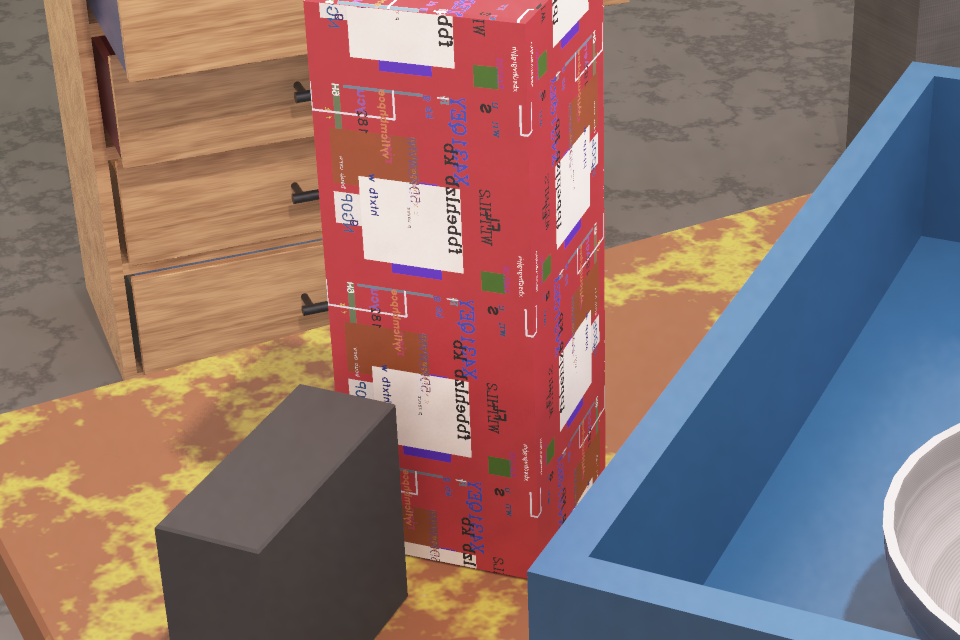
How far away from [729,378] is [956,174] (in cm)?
24.7

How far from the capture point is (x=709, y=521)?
2.050 ft

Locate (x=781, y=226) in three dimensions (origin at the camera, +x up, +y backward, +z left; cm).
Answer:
(4.0, -85.7, -12.9)

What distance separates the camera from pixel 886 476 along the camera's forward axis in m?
0.682

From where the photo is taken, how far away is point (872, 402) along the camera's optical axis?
0.724 metres

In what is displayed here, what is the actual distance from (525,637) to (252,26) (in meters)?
1.249

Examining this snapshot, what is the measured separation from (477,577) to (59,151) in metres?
2.103

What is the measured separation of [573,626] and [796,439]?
0.205 metres

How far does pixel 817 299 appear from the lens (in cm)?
69.7

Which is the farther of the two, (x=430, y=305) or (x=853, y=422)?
(x=853, y=422)

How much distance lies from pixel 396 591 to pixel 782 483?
0.143 m

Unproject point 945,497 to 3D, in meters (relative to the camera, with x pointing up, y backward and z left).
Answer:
(-0.055, -0.614, -0.143)

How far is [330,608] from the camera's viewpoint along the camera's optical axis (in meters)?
0.584

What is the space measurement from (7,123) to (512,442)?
7.352ft

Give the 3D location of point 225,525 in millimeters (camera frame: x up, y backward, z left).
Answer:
(-56, -547, 70)

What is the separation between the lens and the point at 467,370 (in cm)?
61.1

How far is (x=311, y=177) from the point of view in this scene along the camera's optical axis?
205.7cm

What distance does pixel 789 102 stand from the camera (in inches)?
106.58

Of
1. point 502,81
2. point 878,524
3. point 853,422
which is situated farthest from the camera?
point 853,422

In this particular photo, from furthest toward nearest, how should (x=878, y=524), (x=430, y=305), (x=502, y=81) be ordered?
(x=878, y=524) → (x=430, y=305) → (x=502, y=81)

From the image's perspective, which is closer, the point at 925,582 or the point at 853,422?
the point at 925,582

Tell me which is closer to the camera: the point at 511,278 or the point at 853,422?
the point at 511,278

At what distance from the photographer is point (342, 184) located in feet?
1.953
